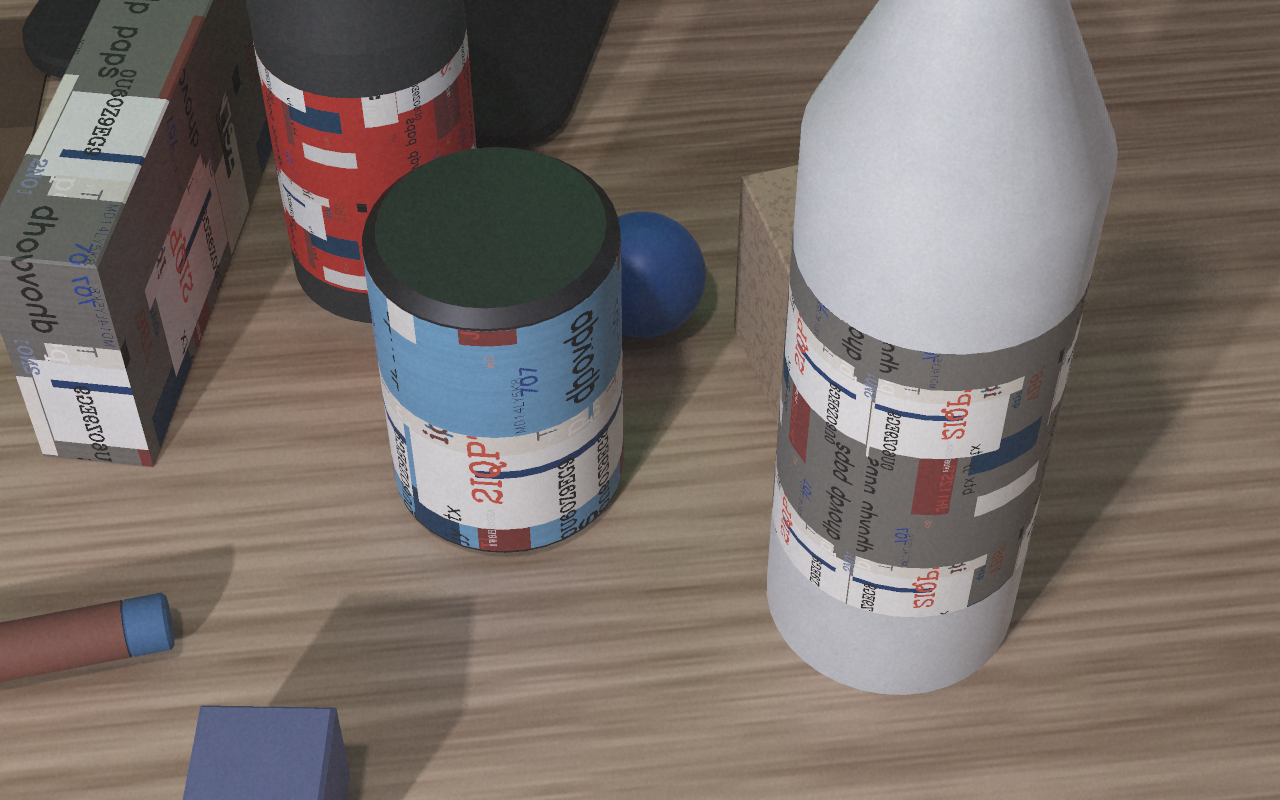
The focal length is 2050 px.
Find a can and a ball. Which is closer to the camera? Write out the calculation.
Can: pixel (499, 345), depth ≈ 56.8 cm
Ball: pixel (658, 274), depth ≈ 67.5 cm
Depths: 56.8 < 67.5
Answer: can
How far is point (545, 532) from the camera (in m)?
0.636
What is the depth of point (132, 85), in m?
0.651
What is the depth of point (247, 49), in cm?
72.5
